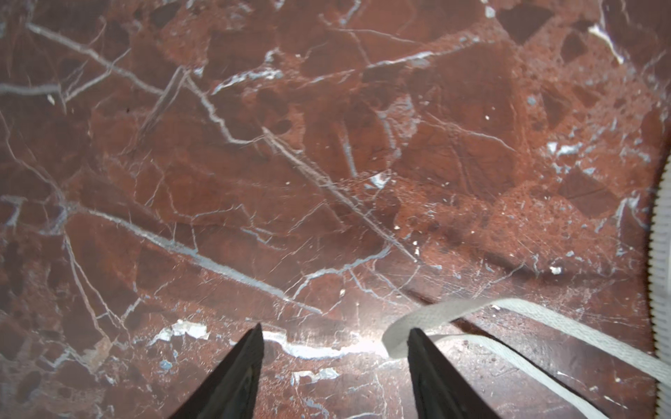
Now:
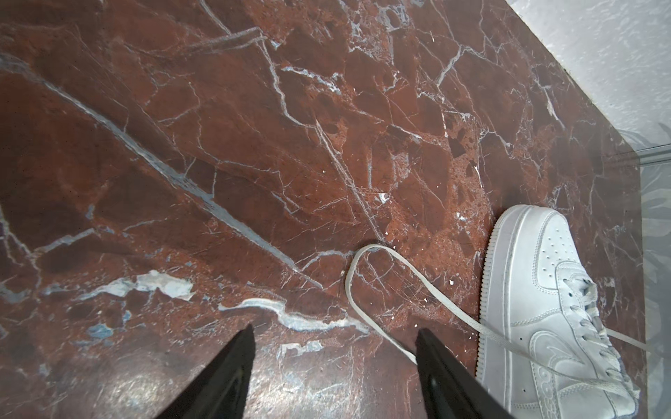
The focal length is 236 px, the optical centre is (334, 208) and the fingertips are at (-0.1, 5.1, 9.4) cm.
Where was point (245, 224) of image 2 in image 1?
[228, 266]
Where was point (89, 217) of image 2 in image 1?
[135, 290]
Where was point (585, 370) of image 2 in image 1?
out of view
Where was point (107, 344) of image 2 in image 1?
[172, 373]
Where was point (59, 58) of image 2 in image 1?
[88, 189]
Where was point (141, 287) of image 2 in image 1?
[176, 333]
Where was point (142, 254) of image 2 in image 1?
[169, 309]
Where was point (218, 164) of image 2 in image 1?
[192, 221]
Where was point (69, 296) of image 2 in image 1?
[144, 343]
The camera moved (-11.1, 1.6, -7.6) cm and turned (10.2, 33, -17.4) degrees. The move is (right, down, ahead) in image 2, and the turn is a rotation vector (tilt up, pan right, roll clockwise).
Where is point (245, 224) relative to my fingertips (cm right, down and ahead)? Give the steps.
In image 1: (228, 266)
Lens distortion: small
Corrected for the turn = (228, 266) rotated by (-10.2, -33, 17.4) degrees = (-95, 280)
Disparity in x = -95 − 245 = -340 px
Pixels from centre = -95 − 334 = -429 px
Depth = (focal length × move right − pixels from centre × move ahead) / disparity = (236 × (-11.1) − (-429) × (-7.6)) / (-340) = (-2619.6 − 3260.4) / (-340) = -5880 / (-340) = 17.3 cm
Right of the camera = (x − centre x) × depth / focal length = (245 − 334) × 17.3 / 236 = -6.5 cm
Down from the camera = (y − centre y) × depth / focal length = (224 − 208) × 17.3 / 236 = 1.2 cm
Offset = (right, down, depth) − fingertips = (-6.5, 1.2, 17.3) − (-0.1, 5.1, 9.4) = (-6.4, -3.9, 7.9) cm
Between the fingers? no
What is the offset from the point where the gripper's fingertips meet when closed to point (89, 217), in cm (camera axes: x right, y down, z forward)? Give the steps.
In image 1: (135, 290)
Lens distortion: small
Corrected for the turn = (135, 290) rotated by (-10.2, -33, 17.4) degrees = (-661, 306)
Disparity in x = -661 − 89 = -750 px
Pixels from centre = -661 − 334 = -995 px
Depth = (focal length × move right − pixels from centre × move ahead) / disparity = (236 × (-11.1) − (-995) × (-7.6)) / (-750) = (-2619.6 − 7562) / (-750) = -10181.6 / (-750) = 13.6 cm
Right of the camera = (x − centre x) × depth / focal length = (89 − 334) × 13.6 / 236 = -14.1 cm
Down from the camera = (y − centre y) × depth / focal length = (217 − 208) × 13.6 / 236 = 0.5 cm
Offset = (right, down, depth) − fingertips = (-14.1, 0.5, 13.6) − (-0.1, 5.1, 9.4) = (-14.0, -4.6, 4.2) cm
Between the fingers? no
